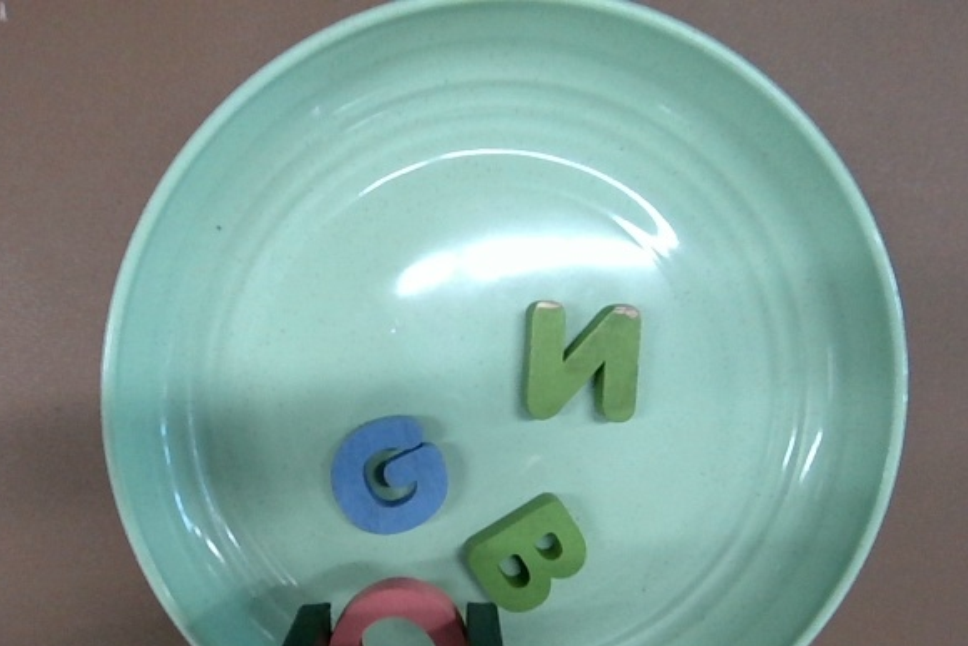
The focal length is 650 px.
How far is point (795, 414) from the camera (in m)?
0.175
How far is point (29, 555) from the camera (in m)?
0.184
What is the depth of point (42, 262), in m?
0.175
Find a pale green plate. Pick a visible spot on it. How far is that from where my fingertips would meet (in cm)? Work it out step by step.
Where the fingertips would meet: pixel (396, 638), depth ~ 16.4 cm
Pale green plate: pixel (444, 166), depth ~ 16.9 cm
Ahead = object depth - fingertip depth = 16.9 - 16.4 = 0.5 cm
Right of the fingertips ~ 1.2 cm
Down from the fingertips ~ -12.2 cm
Distance = sqrt(ahead**2 + right**2 + down**2) = sqrt(0.5**2 + 1.2**2 + (-12.2)**2) = 12.3 cm
